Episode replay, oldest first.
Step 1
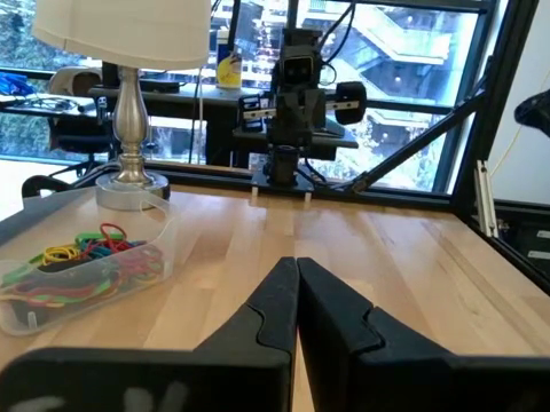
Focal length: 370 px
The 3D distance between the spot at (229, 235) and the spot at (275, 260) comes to 0.096 m.
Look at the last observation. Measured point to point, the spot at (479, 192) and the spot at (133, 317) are 0.649 m apart.
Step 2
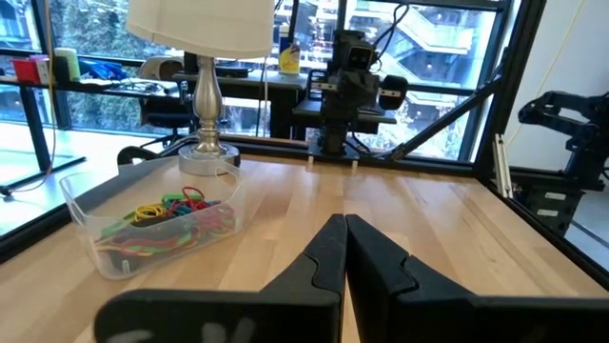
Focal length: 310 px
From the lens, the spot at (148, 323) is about 0.036 m away.
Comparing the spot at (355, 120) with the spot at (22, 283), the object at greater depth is the spot at (355, 120).
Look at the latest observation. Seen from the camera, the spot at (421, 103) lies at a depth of 2.759 m.
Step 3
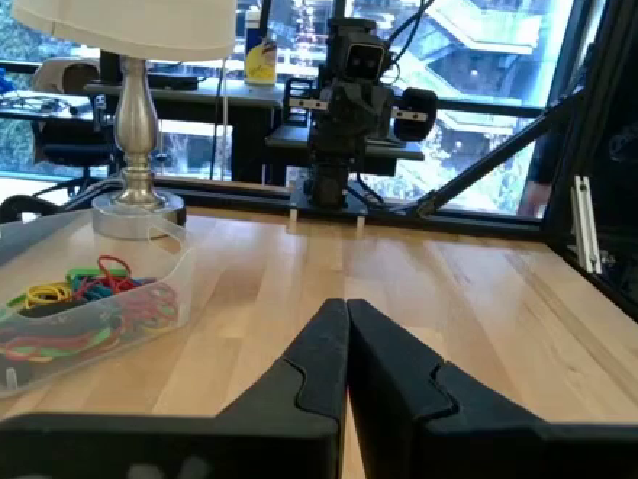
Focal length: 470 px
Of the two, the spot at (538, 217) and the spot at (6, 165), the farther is the spot at (6, 165).
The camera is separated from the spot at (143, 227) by 0.604 m.
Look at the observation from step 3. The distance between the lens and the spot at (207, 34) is 0.524 m.
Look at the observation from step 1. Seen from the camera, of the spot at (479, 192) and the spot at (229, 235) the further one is the spot at (479, 192).
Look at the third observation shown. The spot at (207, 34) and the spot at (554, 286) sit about 0.524 m from each other.
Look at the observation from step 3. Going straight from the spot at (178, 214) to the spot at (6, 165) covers 3.416 m.
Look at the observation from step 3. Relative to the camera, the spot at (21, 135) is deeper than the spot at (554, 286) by 2.605 m.
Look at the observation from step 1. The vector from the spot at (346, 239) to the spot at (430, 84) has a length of 2.683 m.
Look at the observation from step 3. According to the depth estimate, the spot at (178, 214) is 0.655 m from the camera.
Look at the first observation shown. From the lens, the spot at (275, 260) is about 0.502 m away.
